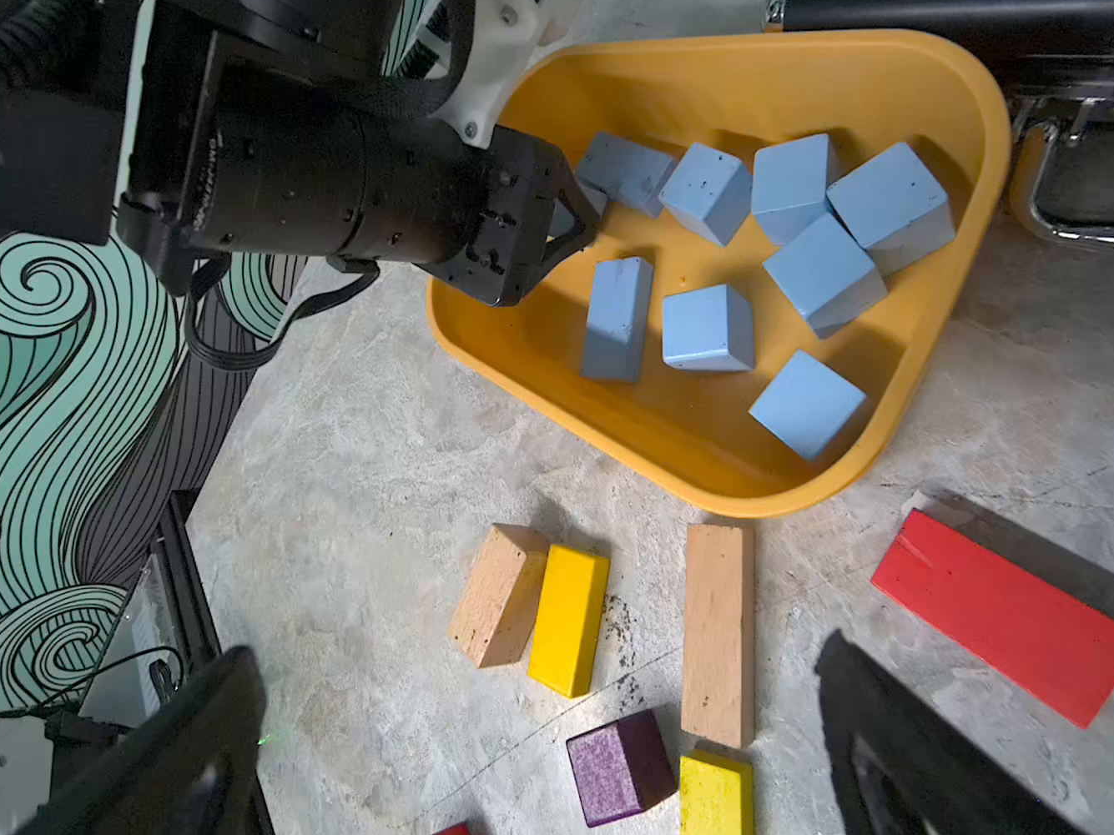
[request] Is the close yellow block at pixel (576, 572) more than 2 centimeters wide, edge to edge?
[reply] yes
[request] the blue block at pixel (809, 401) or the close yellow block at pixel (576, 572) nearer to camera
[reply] the blue block
